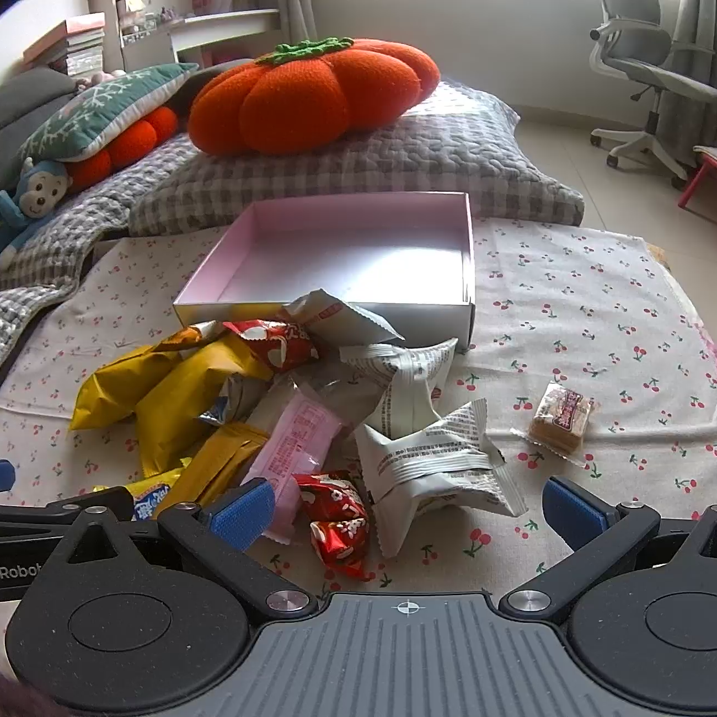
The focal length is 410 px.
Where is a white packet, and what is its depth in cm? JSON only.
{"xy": [447, 464], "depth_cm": 21.1}
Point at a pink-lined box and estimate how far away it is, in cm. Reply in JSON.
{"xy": [395, 255], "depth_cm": 41.5}
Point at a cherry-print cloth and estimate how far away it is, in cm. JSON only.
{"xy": [575, 307], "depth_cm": 35.5}
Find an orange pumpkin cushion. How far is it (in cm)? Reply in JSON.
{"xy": [293, 100], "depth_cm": 38.5}
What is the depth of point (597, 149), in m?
1.589
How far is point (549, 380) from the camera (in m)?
0.301
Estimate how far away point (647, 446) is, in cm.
25.8
